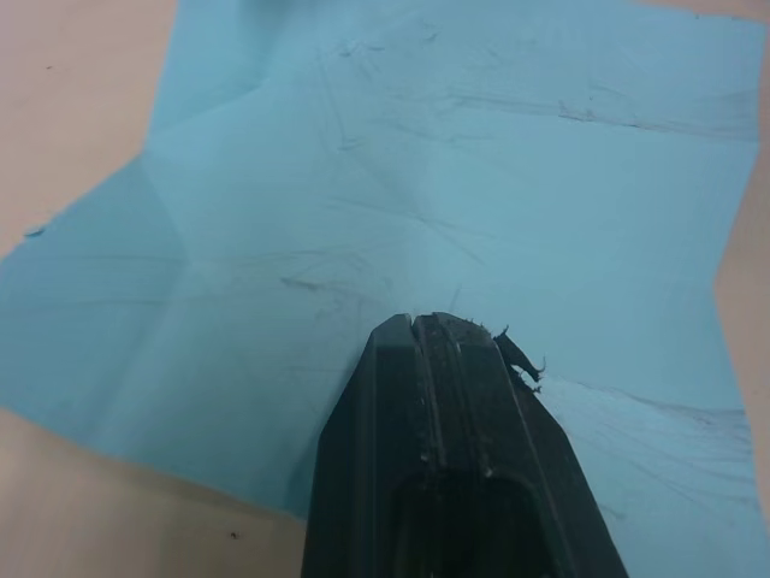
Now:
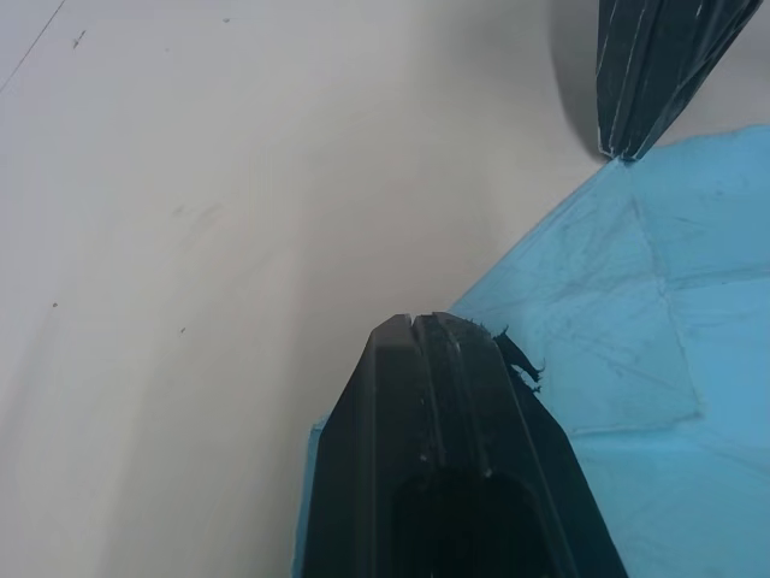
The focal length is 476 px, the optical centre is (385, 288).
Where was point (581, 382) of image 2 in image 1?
[371, 181]
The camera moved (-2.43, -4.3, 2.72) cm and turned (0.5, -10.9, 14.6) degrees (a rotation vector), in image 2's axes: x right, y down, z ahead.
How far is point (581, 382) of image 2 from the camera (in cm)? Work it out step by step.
Match in image 1: (371, 181)
Lens distortion: small
Corrected for the turn = (371, 181) rotated by (-0.5, 10.9, -14.6) degrees = (435, 180)
Disparity in y = 180 − 382 = -202 px
Pixels from centre = 180 − 288 = -108 px
Depth = (focal length × move down − pixels from centre × move ahead) / disparity = (476 × (-4.3) − (-108) × 2.72) / (-202) = (-2046.8 − (-293.76)) / (-202) = -1753.04 / (-202) = 8.7 cm
